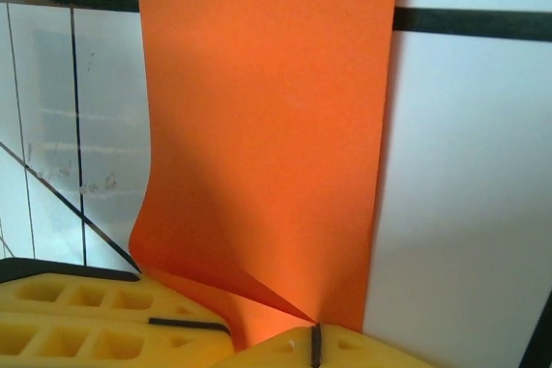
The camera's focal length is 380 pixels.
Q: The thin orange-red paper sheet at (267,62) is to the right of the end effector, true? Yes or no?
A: no
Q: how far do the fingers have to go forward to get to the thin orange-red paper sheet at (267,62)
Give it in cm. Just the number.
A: 2.8
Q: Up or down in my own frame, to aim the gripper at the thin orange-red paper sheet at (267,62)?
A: up
